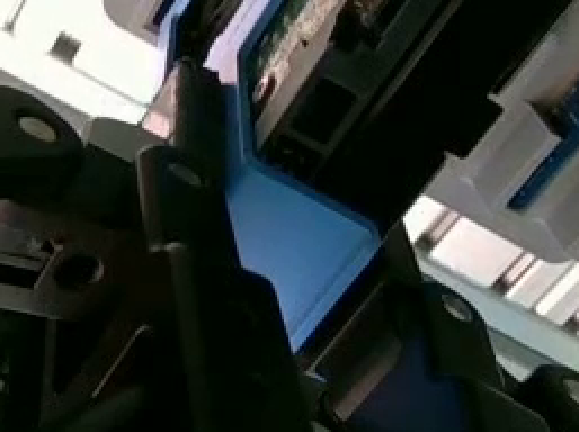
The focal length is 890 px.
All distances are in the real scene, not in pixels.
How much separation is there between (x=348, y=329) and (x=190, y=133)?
0.126 ft

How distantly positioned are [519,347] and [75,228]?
0.31m

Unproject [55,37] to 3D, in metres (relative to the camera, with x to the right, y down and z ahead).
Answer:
(-0.082, -0.063, 0.306)

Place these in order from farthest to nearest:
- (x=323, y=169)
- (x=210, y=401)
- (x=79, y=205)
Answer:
(x=323, y=169), (x=79, y=205), (x=210, y=401)

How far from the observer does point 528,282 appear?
0.37 m

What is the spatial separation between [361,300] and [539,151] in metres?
0.19

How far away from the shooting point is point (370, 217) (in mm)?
135

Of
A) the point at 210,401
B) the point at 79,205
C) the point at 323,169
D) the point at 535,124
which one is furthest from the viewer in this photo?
the point at 535,124

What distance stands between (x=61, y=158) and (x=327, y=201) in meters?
0.04

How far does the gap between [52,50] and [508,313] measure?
212 mm

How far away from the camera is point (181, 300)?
90 millimetres

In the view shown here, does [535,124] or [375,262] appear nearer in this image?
[375,262]

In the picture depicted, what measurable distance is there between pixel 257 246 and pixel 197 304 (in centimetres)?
4.7

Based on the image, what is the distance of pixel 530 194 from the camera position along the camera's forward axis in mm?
313

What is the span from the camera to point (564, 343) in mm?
389

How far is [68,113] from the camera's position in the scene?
1.051 feet

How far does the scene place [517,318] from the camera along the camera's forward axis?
1.250ft

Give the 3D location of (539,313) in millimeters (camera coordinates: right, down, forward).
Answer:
(103, 41, 382)

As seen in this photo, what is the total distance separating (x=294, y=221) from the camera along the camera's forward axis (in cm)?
13.4

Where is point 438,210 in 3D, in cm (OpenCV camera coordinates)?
(5.6, -0.2, 35.1)

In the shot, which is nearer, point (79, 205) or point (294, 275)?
point (79, 205)

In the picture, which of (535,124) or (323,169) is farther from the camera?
(535,124)

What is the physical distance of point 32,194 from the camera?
0.344ft
